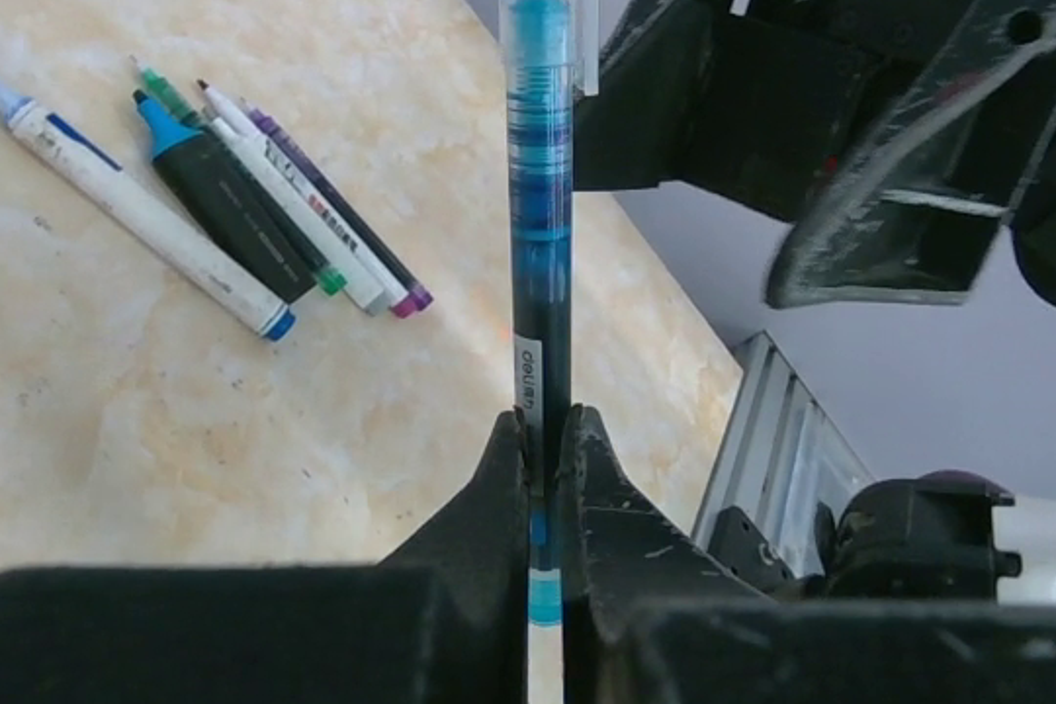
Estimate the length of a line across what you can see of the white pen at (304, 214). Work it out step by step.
Physical size ≈ 9.8 cm
Opposite edges: (233, 128), (381, 308)
Apparent size = √((381 − 233)² + (308 − 128)²) = 233 px
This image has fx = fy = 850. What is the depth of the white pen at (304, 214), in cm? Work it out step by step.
Depth = focal length × physical size ÷ apparent size = 850 × 9.8 ÷ 233 = 35.8 cm
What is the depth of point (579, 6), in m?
0.121
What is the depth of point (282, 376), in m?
0.325
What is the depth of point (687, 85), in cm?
23.3
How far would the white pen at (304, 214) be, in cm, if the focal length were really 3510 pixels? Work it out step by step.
Depth = focal length × physical size ÷ apparent size = 3510 × 9.8 ÷ 233 = 147.6 cm
